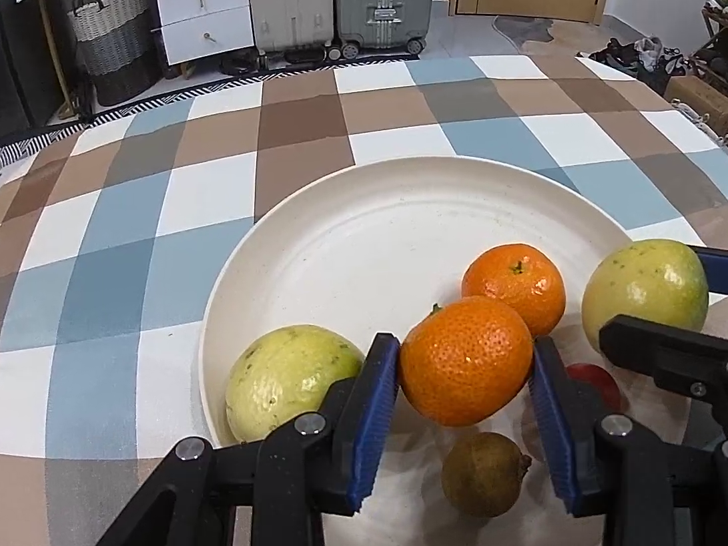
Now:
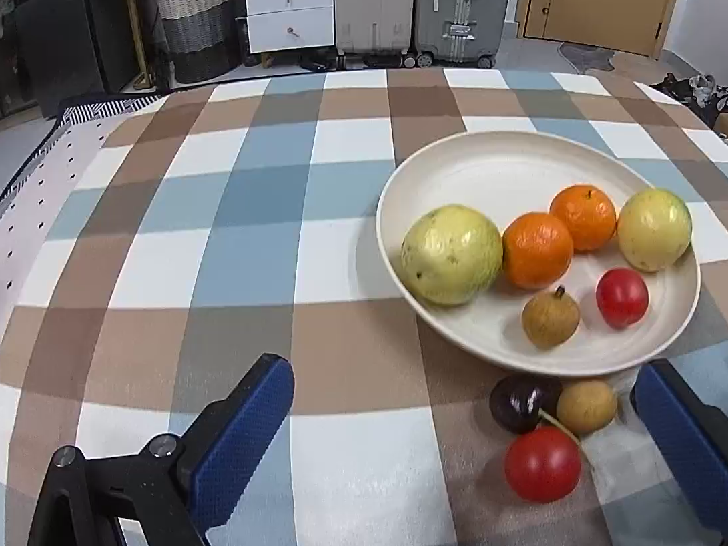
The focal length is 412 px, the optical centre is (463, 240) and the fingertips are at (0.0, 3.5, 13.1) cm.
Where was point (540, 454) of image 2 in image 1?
out of view
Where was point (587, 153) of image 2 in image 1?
[516, 176]
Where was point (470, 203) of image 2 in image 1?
[335, 294]
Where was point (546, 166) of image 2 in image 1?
[458, 201]
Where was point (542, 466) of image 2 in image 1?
out of view
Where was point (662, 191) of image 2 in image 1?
[656, 245]
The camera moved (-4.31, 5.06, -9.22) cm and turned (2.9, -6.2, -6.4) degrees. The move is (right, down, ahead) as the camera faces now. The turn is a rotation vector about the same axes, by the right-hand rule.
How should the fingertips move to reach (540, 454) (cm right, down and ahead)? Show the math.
Match in image 1: out of view, so can't triangulate
Depth by eye ≈ 14.9 cm
Right of the camera ≈ 3.1 cm
Down from the camera ≈ 8.7 cm
From the fingertips = (right, down, depth) − fingertips = (3.1, 8.7, 14.9) − (0.0, 3.5, 13.1) = (3.1, 5.2, 1.8) cm
Would closing now pinch that exact spot? no
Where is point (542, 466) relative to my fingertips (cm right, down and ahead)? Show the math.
Match in image 1: out of view, so can't triangulate
Depth by eye ≈ 14.5 cm
Right of the camera ≈ 3.2 cm
Down from the camera ≈ 9.1 cm
From the fingertips = (right, down, depth) − fingertips = (3.2, 9.1, 14.5) − (0.0, 3.5, 13.1) = (3.2, 5.6, 1.4) cm
Would closing now pinch that exact spot? no
